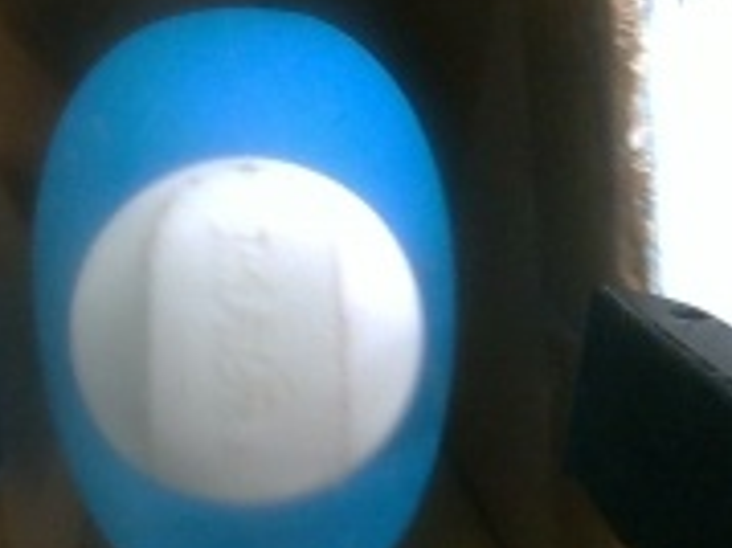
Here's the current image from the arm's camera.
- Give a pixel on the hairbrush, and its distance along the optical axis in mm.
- No hairbrush in view, so I can't say.
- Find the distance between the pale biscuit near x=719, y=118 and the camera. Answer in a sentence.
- I don't see a pale biscuit.
- Is a blue bottle in the frame? True or false?
- True
